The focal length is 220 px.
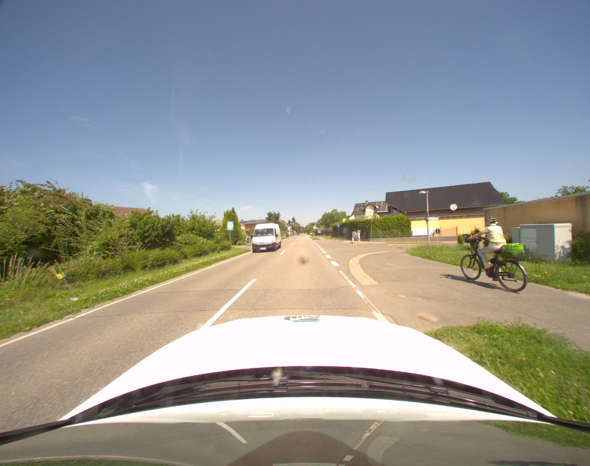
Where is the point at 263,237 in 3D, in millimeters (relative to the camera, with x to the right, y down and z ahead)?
(-3079, 467, 18992)

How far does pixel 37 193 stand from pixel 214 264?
788 cm

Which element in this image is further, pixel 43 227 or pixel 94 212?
pixel 94 212

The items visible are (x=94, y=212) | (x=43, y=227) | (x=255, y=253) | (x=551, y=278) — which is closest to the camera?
(x=551, y=278)

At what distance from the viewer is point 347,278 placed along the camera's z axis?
7067mm

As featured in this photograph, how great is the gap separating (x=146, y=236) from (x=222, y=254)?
499 cm

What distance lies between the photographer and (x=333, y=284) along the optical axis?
6.41 metres

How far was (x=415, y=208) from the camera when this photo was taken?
114 feet

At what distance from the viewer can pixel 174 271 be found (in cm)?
891

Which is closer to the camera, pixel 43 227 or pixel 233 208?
pixel 43 227

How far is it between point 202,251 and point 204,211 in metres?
4.44

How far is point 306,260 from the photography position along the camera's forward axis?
11817 millimetres

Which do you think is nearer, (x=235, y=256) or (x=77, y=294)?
(x=77, y=294)

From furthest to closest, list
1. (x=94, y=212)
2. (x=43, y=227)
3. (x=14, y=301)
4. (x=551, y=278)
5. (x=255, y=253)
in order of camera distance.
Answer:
(x=255, y=253) → (x=94, y=212) → (x=43, y=227) → (x=551, y=278) → (x=14, y=301)

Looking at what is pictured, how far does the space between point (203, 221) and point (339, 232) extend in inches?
1245

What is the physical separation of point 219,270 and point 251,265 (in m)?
1.53

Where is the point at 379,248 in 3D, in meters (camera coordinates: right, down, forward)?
(7.25, 1.48, 19.84)

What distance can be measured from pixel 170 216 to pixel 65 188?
517 centimetres

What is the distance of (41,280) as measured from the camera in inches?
240

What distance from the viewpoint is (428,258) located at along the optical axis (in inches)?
424

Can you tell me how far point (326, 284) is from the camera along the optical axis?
6.48 meters

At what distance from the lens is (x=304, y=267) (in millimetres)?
9597

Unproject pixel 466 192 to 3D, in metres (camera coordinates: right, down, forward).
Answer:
(25.96, -6.05, 34.15)
